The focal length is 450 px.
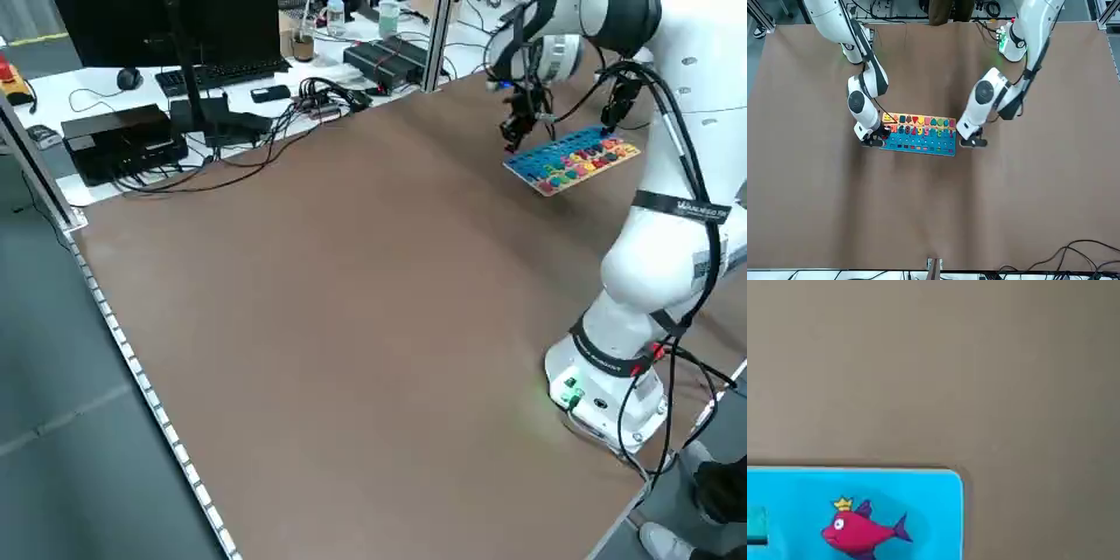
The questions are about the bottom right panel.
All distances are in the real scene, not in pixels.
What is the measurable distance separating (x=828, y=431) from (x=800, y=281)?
1.98 inches

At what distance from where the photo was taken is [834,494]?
0.505 feet

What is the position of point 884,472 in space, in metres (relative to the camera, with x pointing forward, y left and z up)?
(0.154, 0.017, -0.018)

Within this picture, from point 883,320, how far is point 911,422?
3.5cm

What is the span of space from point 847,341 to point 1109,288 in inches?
3.46

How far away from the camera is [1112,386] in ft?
0.520

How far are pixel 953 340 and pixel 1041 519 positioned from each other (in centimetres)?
7.0

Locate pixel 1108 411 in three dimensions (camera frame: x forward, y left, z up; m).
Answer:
(0.159, -0.060, 0.002)

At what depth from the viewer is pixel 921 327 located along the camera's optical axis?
0.508ft

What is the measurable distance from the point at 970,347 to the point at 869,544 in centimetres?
7.6

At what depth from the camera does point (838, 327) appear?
0.504 ft

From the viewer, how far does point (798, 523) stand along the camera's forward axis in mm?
154

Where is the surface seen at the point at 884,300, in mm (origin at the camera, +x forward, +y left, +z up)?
(154, 16, 39)

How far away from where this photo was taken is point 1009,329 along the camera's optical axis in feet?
0.512

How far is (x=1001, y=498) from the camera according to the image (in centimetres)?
16.0

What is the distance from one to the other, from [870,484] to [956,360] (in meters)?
0.051

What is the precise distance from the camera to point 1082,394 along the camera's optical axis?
0.520ft

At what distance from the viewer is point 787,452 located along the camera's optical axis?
156mm
